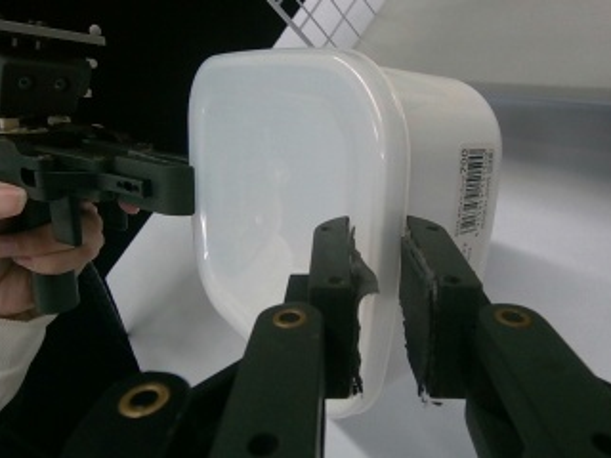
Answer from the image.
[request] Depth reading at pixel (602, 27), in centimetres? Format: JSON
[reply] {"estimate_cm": 19.8}
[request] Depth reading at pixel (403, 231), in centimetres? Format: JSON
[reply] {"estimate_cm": 10.0}
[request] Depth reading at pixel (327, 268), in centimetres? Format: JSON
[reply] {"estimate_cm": 8.2}
